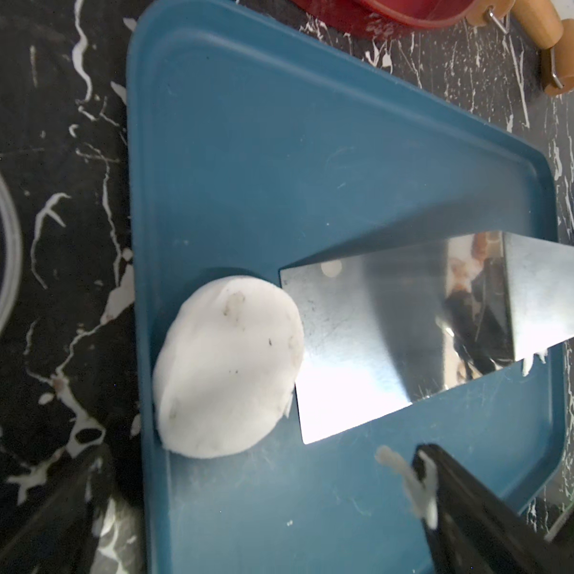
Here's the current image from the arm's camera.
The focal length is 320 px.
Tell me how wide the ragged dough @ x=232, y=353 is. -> 5.0 cm
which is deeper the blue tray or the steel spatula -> The steel spatula
